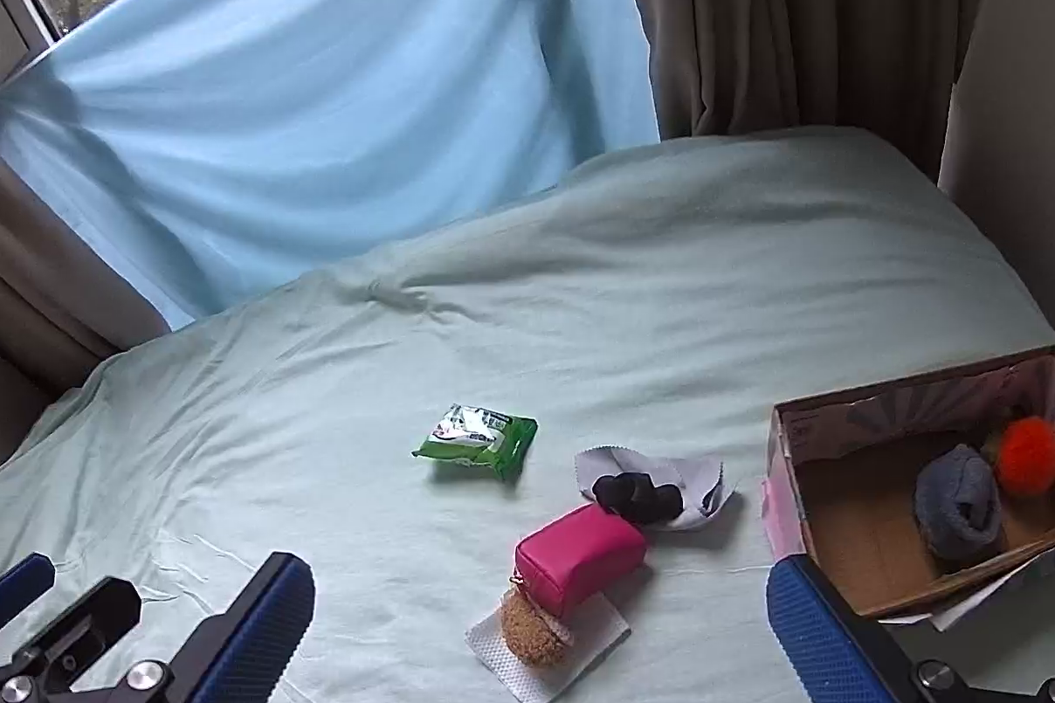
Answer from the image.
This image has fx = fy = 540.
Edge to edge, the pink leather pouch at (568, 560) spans 7 centimetres.
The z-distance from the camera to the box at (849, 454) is 43 centimetres.
